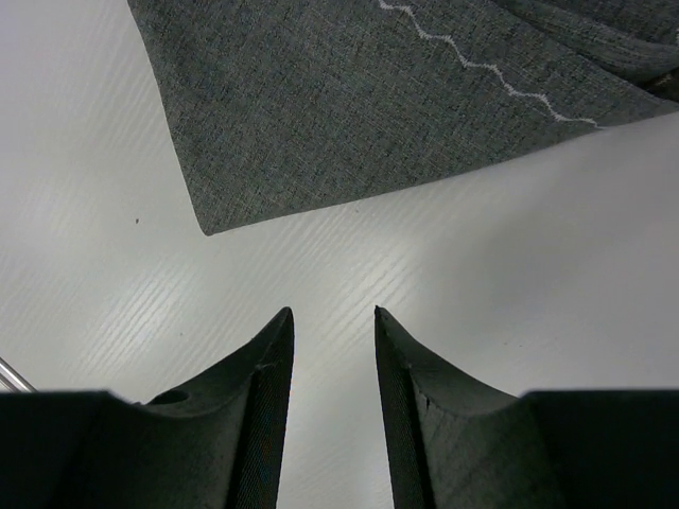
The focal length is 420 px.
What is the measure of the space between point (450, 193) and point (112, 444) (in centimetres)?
19.7

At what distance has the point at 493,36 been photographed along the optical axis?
0.548 feet

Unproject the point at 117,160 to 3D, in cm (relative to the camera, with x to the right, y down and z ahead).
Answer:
(-13.8, -6.0, 25.9)

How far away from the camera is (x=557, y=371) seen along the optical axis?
22.8 cm

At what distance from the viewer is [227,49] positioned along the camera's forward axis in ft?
0.695

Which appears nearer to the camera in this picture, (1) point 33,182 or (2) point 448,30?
(2) point 448,30

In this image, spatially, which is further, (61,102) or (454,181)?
(61,102)

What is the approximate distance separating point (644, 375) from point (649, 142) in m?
0.121

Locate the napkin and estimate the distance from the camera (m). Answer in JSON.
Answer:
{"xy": [350, 118], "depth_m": 0.206}

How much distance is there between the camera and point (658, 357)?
0.694 feet

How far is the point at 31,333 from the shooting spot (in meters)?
0.336

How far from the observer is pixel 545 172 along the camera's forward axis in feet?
0.644

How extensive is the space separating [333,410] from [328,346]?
0.166ft

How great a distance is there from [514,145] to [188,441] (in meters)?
0.186

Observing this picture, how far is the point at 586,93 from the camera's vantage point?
168mm

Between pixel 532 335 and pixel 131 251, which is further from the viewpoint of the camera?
pixel 131 251

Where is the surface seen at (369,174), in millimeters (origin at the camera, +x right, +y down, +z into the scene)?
(16, -41, 213)

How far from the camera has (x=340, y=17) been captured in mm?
193
